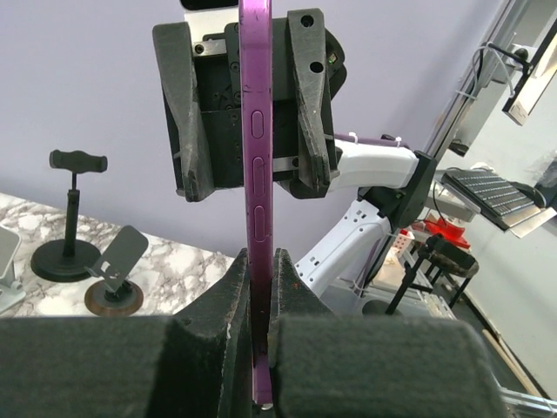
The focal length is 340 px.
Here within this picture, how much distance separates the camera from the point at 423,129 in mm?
726

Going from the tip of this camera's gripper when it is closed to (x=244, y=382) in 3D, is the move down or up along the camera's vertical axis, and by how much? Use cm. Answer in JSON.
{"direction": "down", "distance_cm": 2.2}

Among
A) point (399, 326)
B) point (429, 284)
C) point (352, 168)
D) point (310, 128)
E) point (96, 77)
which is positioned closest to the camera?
point (399, 326)

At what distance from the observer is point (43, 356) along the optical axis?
0.031 m

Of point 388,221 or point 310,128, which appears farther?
point 388,221

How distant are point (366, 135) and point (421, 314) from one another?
49.9cm

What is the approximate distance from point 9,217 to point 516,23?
103.1 centimetres

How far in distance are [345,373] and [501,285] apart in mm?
2875

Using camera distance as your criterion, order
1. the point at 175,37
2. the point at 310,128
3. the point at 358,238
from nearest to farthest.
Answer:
the point at 310,128, the point at 175,37, the point at 358,238

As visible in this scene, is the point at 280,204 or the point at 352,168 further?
the point at 280,204

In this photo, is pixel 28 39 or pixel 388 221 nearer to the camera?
pixel 388 221

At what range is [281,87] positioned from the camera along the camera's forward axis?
0.195 meters

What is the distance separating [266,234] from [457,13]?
73.0 centimetres

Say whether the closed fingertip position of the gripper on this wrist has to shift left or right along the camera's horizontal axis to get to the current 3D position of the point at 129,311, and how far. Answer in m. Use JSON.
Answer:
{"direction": "left", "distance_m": 0.253}

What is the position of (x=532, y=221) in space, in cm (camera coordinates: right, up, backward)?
(50.6, -1.7, -68.1)

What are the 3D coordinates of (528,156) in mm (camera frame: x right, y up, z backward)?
(1772, 408, -2415)

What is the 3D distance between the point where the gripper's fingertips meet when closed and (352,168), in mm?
286

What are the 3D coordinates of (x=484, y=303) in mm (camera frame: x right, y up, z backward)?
(1505, -668, -2504)

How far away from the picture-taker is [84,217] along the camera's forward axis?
764 millimetres

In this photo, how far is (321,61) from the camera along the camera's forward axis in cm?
18.9

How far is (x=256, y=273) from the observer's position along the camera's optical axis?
0.363 ft

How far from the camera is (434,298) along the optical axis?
99.0cm

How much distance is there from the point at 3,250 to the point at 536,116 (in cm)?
305.4

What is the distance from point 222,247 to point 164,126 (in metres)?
0.316

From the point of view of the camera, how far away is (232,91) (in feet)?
0.681

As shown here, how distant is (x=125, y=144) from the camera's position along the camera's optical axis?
0.728 m

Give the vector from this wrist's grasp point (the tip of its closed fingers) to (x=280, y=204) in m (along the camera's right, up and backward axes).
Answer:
(0.005, 0.040, -0.661)
